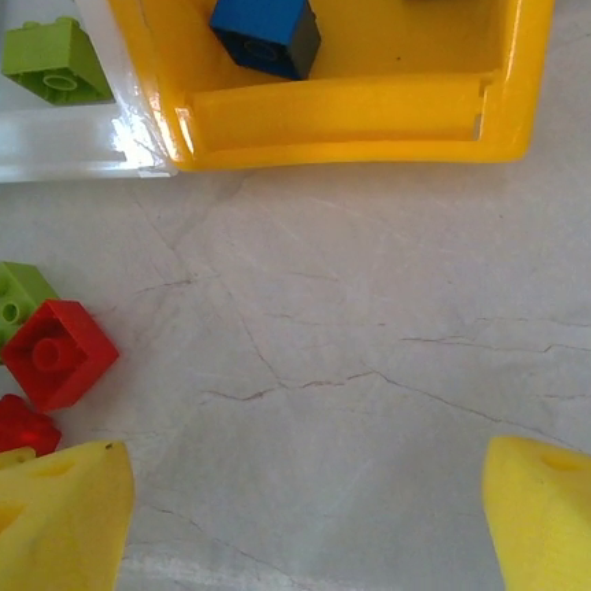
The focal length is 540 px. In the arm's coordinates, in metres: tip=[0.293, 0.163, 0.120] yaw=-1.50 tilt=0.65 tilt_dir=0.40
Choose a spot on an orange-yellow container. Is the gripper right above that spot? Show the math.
Orange-yellow container: at (429, 77)
Going straight down, the gripper lands at: (375, 404)
Error right in the picture ≈ 0.024 m
Error up in the picture ≈ 0.099 m
Picture right, in the arm's axes = (cos(yaw), sin(yaw)) = (cos(-1.50), sin(-1.50)) = (0.071, -0.997)
Picture up, in the arm's axes = (-sin(yaw), cos(yaw)) = (0.997, 0.071)
Move = error right * picture right + error up * picture up = 0.024 * (0.071, -0.997) + 0.099 * (0.997, 0.071) = (0.100, -0.017) m
Goal = tip + move = (0.293, 0.163) + (0.100, -0.017) = (0.393, 0.146) m
Distance to move = sqrt(0.100^2 + (-0.017)^2) = 0.101 m
Lined up (within 0.02 m)? 0.101 >= 0.02, so no
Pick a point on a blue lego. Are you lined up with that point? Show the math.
Blue lego: at (265, 22)
Going straight down, the gripper lands at: (375, 404)
Error right in the picture ≈ -0.029 m
Error up in the picture ≈ 0.131 m
Picture right, in the arm's axes = (cos(yaw), sin(yaw)) = (cos(-1.50), sin(-1.50)) = (0.071, -0.997)
Picture up, in the arm's axes = (-sin(yaw), cos(yaw)) = (0.997, 0.071)
Move = error right * picture right + error up * picture up = -0.029 * (0.071, -0.997) + 0.131 * (0.997, 0.071) = (0.129, 0.038) m
Goal = tip + move = (0.293, 0.163) + (0.129, 0.038) = (0.422, 0.201) m
Distance to move = sqrt(0.129^2 + 0.038^2) = 0.134 m
Lined up (within 0.02 m)? 0.134 >= 0.02, so no
